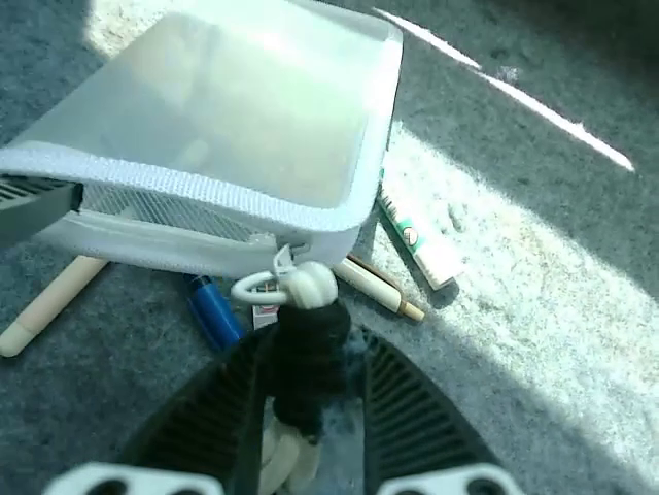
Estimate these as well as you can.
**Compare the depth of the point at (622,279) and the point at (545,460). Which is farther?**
point at (622,279)

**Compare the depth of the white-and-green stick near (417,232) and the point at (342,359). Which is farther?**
white-and-green stick near (417,232)

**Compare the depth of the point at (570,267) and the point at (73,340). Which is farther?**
point at (570,267)

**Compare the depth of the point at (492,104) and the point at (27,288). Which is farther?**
point at (492,104)

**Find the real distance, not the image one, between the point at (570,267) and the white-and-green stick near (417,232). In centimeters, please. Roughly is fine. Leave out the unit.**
9

